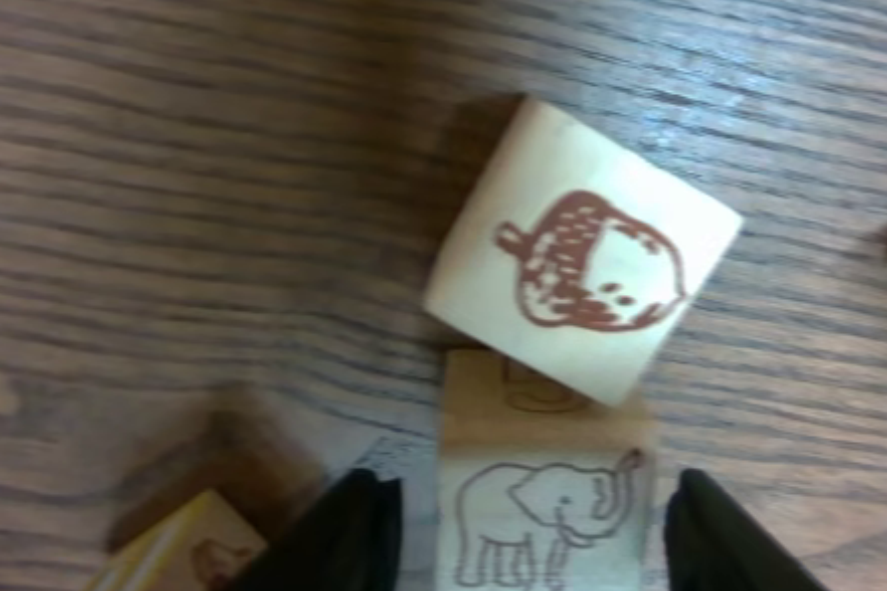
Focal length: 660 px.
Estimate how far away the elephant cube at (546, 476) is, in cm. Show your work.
Actual size ≈ 3.0 cm
Edge pixels: (439, 474), (652, 478)
Size in the image = √((652 − 439)² + (478 − 474)²) = 213 px
Distance = focal length × actual size ÷ size in the image = 660 × 3.0 ÷ 213 = 9.3 cm
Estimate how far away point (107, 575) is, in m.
0.121
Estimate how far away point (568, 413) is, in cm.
9.6
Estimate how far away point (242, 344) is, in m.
0.119
